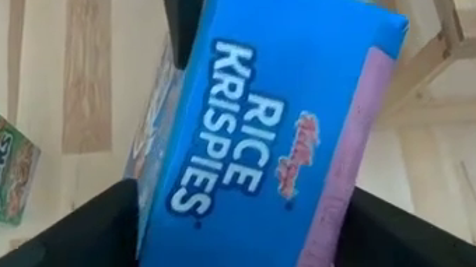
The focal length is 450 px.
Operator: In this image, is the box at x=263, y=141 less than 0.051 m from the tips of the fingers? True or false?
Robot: True
